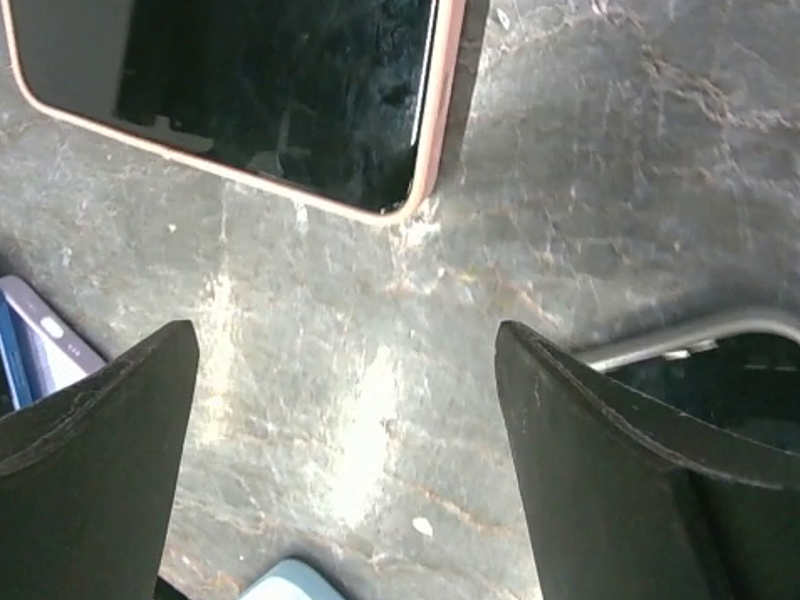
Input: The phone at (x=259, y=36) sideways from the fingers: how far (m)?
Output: Left 0.022 m
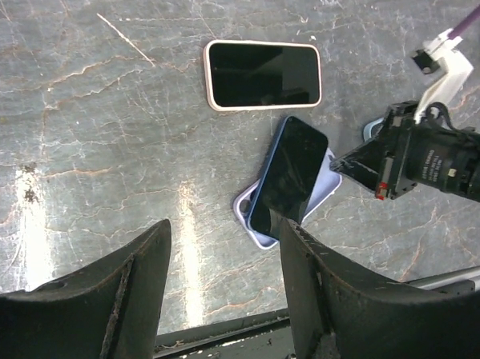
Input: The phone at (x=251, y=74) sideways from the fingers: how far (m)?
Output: Right 0.028 m
